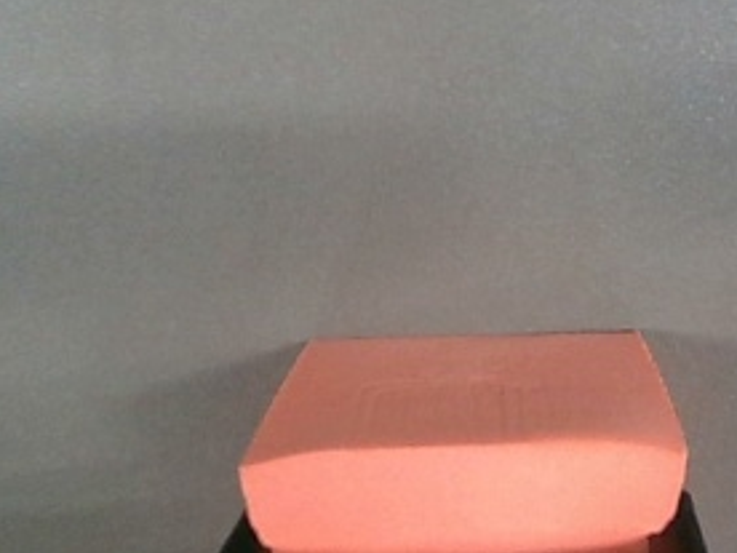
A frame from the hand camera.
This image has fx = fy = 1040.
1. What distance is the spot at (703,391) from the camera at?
I'd say 19.6 cm.
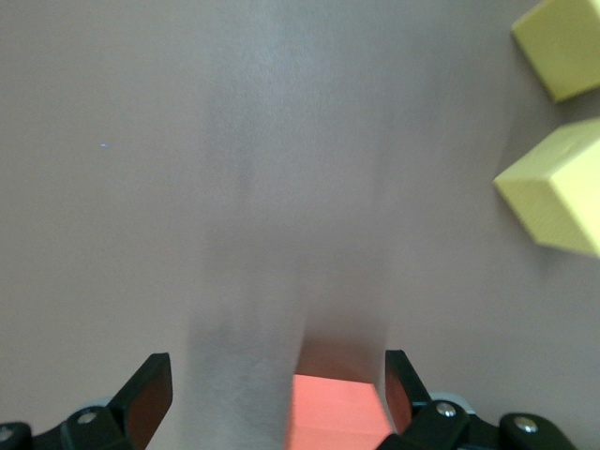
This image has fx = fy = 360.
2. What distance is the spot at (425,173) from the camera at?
I'd say 26.7 cm.
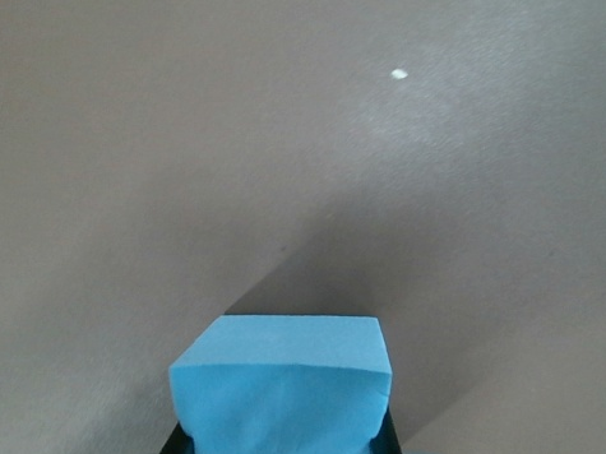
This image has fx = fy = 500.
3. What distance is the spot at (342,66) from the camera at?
I'd say 18.3 cm.
